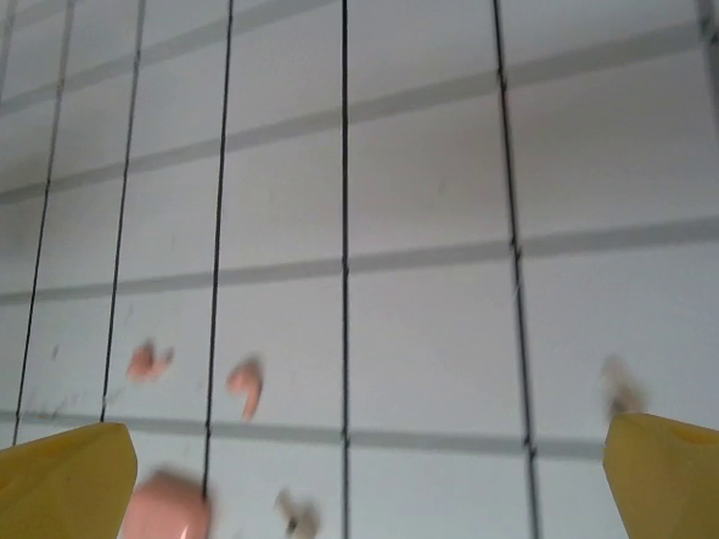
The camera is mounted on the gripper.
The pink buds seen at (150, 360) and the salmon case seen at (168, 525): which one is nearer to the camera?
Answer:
salmon case
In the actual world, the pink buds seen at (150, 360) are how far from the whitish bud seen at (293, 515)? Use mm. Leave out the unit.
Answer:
151
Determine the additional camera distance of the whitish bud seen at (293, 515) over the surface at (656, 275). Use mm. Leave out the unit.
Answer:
52
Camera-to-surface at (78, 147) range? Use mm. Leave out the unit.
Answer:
423
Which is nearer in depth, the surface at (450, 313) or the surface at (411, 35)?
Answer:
surface at (450, 313)
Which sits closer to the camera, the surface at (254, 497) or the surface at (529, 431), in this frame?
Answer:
surface at (529, 431)
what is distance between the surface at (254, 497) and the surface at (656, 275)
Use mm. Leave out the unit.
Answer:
253
